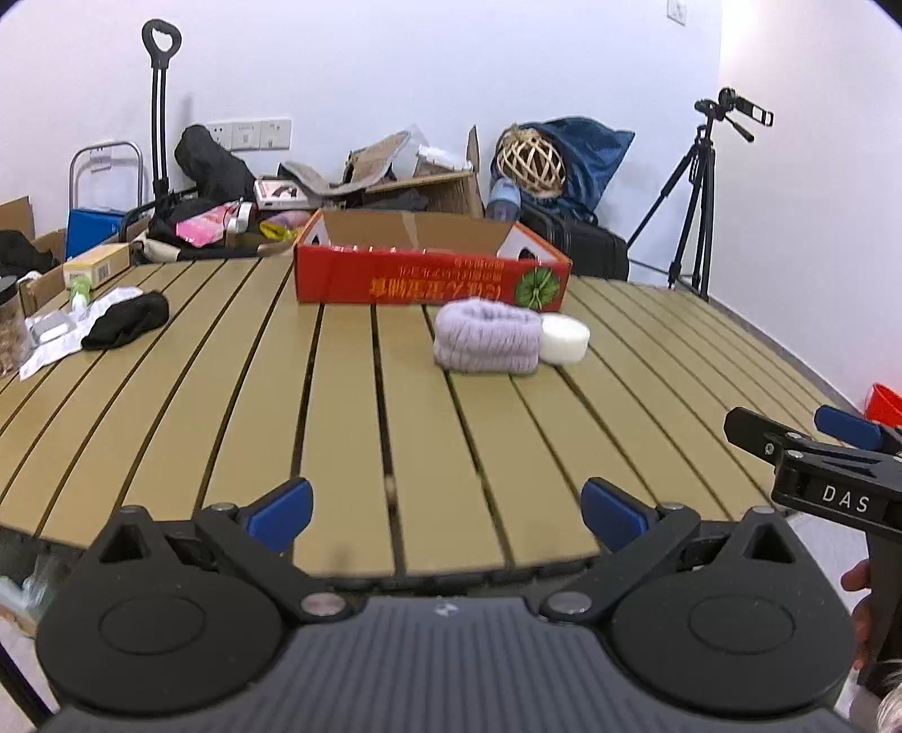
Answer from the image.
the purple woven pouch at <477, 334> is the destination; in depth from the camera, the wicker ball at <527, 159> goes closer
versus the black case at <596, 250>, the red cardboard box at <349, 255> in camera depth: closer
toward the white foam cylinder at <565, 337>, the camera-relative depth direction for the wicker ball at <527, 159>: closer
